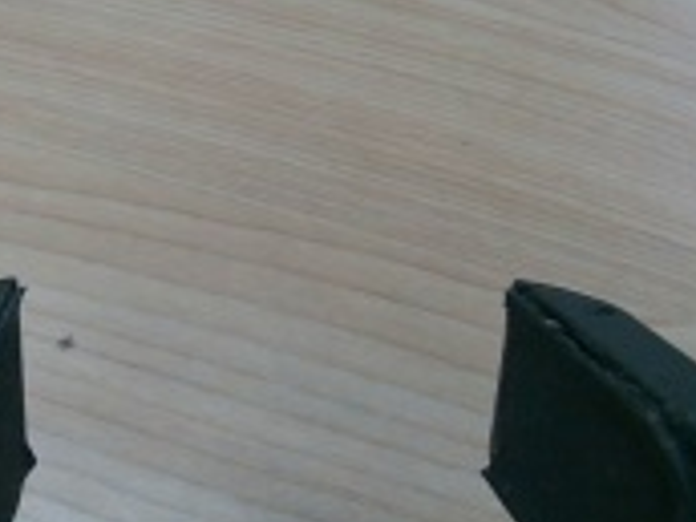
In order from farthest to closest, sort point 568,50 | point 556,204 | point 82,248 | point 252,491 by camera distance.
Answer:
point 568,50 > point 556,204 > point 82,248 > point 252,491

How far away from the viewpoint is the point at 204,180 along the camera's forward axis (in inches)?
6.99

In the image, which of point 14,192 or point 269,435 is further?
point 14,192

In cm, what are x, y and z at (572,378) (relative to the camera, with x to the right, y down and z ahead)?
(2.1, 1.1, 8.9)

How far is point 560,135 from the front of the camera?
19.6 centimetres

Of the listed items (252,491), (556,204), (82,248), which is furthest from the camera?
(556,204)

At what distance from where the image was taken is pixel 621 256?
177 millimetres

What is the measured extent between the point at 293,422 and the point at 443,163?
0.222 ft

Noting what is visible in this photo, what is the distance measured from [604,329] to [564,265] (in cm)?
8.4

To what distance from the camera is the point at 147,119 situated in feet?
0.612

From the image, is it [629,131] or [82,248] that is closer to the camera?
[82,248]

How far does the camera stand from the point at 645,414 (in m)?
0.079

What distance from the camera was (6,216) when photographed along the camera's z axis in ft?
0.544

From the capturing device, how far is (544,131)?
196 mm

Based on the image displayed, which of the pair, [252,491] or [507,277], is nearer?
[252,491]

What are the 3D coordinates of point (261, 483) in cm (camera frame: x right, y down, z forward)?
(-1.4, 3.5, 13.9)

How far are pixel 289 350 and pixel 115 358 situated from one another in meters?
0.031

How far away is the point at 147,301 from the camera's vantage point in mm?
158

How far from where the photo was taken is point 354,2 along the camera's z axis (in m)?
0.218

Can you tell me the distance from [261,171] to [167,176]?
1.9cm

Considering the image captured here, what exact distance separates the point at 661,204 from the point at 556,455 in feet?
0.352

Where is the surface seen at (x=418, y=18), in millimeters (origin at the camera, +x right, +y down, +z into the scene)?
(16, -57, 216)
